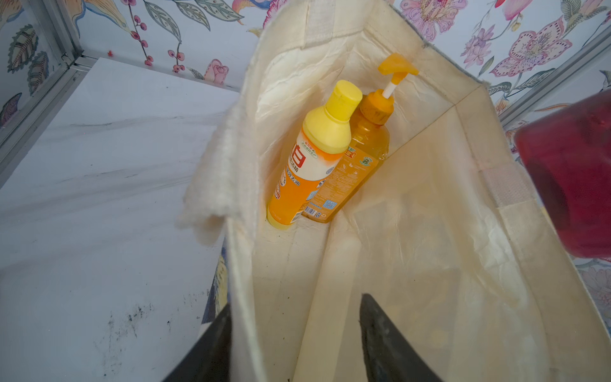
**Question:** Need depth of the orange yellow-capped bottle near x=323, y=139 from the camera. Answer in centimeters.
**Answer:** 20.8 centimeters

**Question:** Can I get the width of the orange yellow-capped bottle near x=323, y=139? Answer in centimeters.
**Answer:** 5.0 centimeters

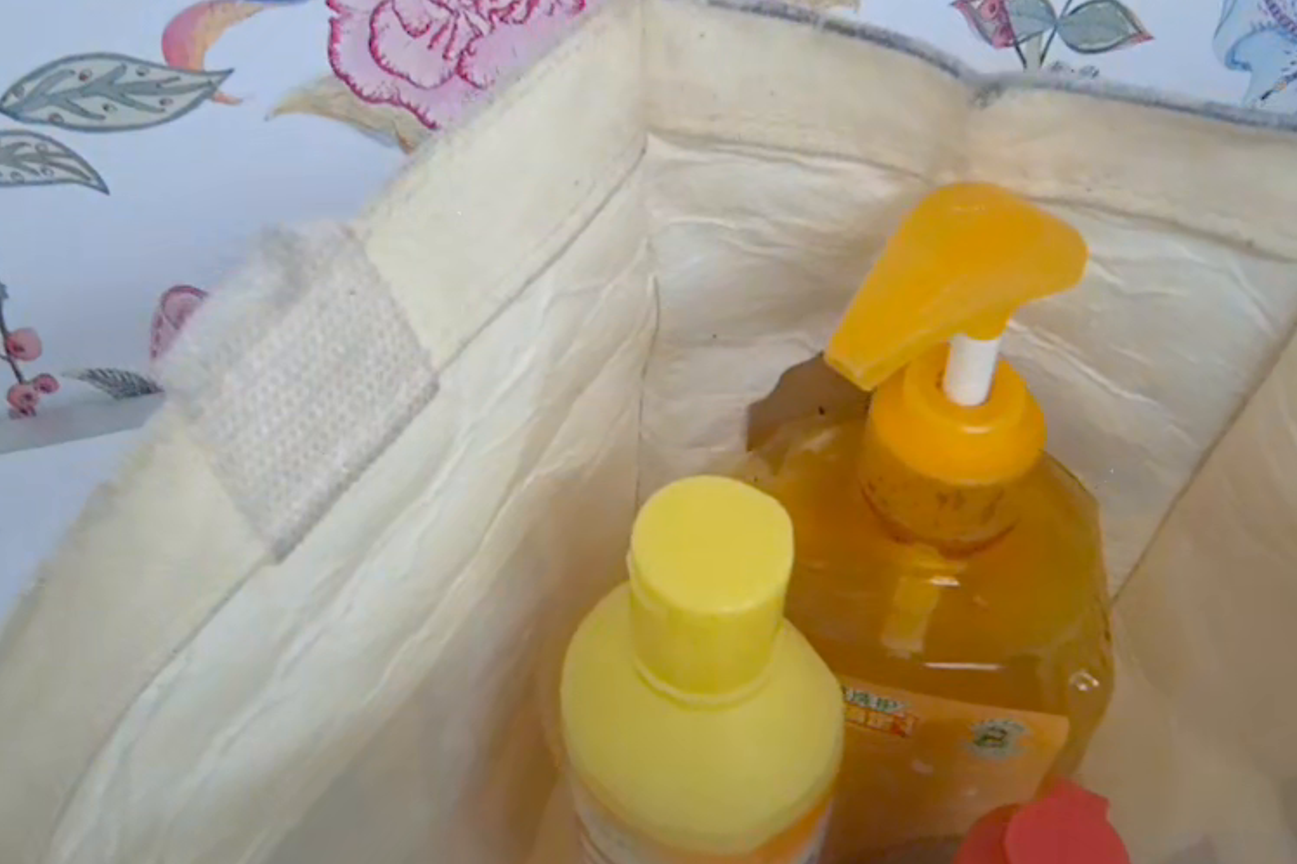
**Question:** Need depth of the yellow cap near x=710, y=561 from the camera. Answer in centimeters.
**Answer:** 18.8 centimeters

**Question:** Can I get the width of the yellow cap near x=710, y=561? Answer in centimeters.
**Answer:** 2.5 centimeters

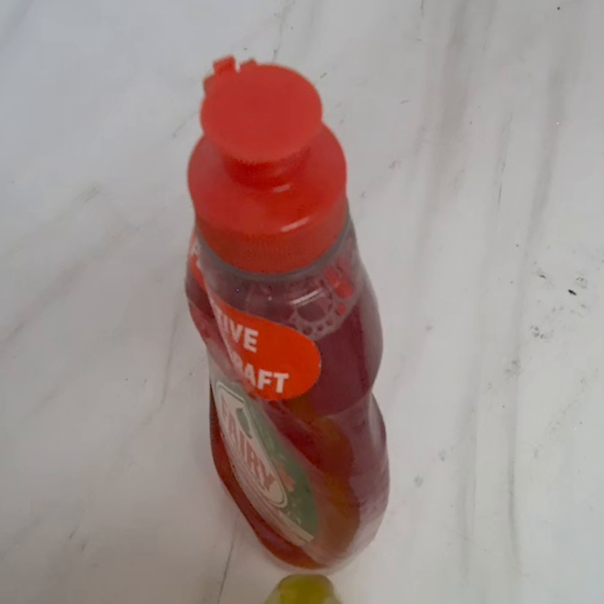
**Question:** Need depth of the red cap near x=267, y=169 from the camera. Answer in centimeters.
**Answer:** 9.7 centimeters

**Question:** Can I get the width of the red cap near x=267, y=169? Answer in centimeters.
**Answer:** 2.7 centimeters

